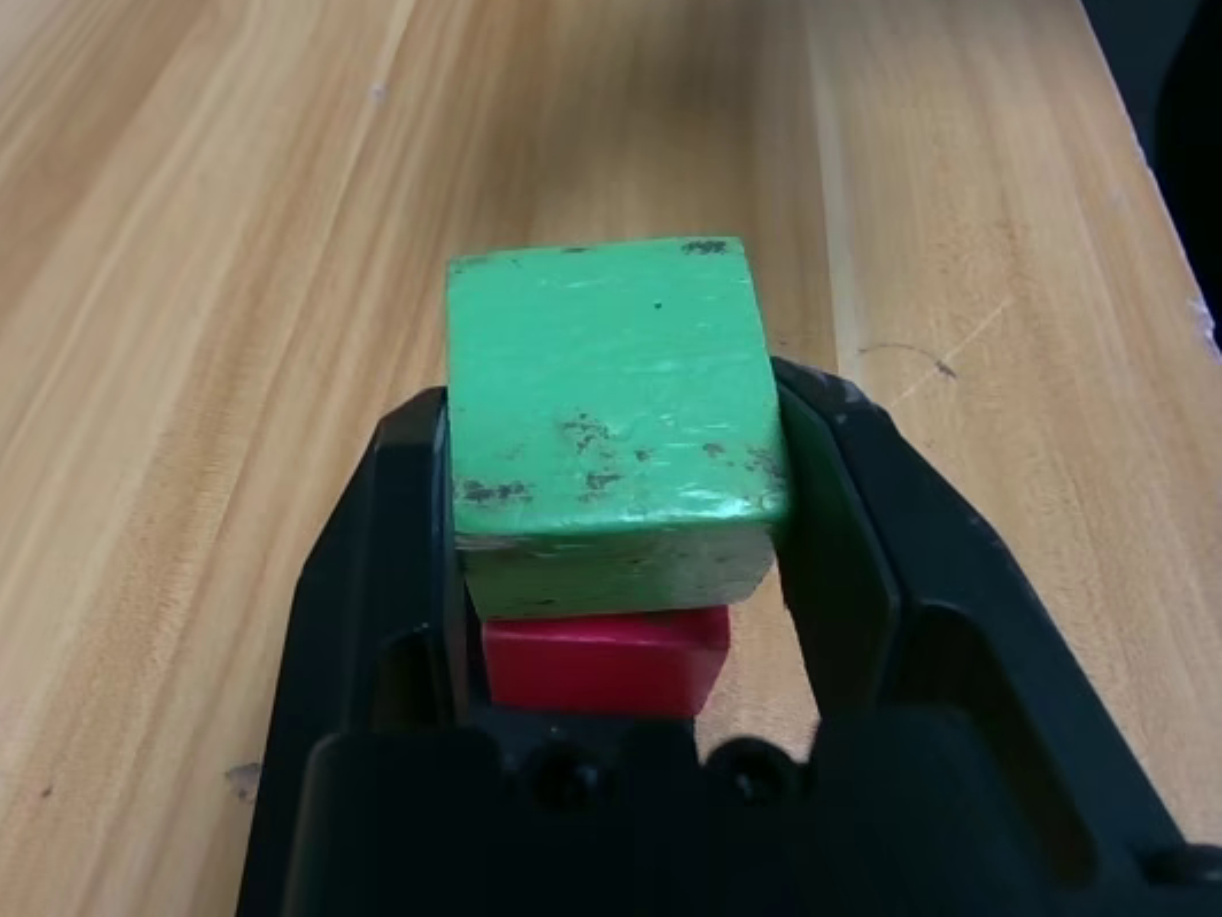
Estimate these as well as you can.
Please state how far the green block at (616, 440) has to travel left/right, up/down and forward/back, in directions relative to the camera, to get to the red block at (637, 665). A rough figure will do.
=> 1 cm to the right, 4 cm down, 3 cm forward
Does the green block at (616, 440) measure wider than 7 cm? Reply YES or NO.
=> NO
